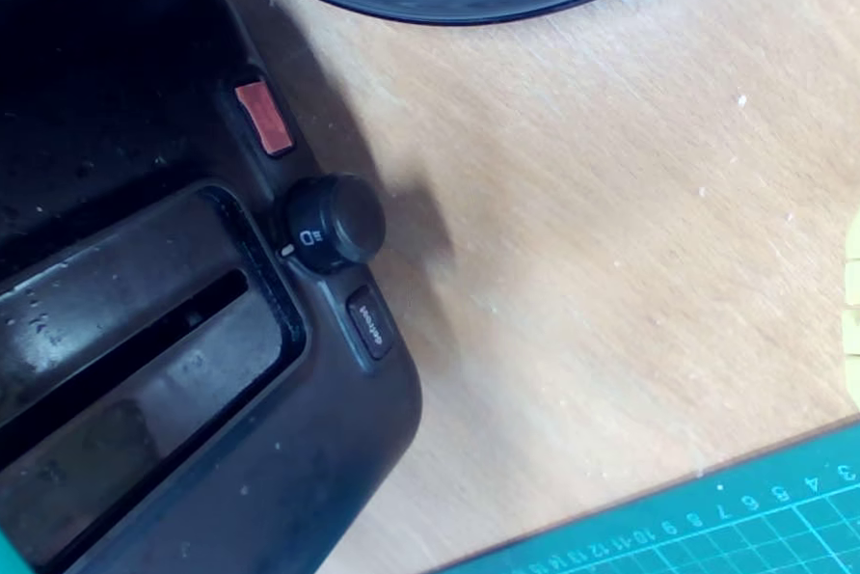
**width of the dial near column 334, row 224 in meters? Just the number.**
0.037

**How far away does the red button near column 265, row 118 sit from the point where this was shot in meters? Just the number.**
0.261

